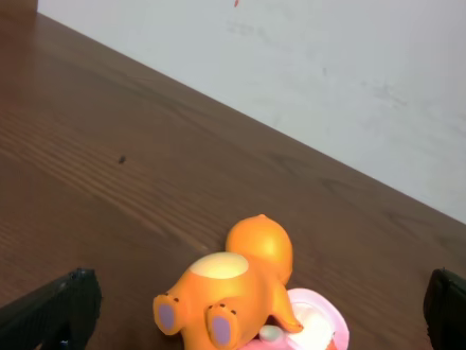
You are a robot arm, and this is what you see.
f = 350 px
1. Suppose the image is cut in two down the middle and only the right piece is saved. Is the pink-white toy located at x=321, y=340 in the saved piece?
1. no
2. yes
2. yes
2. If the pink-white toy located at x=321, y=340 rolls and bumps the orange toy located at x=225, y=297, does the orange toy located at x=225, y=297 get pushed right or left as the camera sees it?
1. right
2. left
2. left
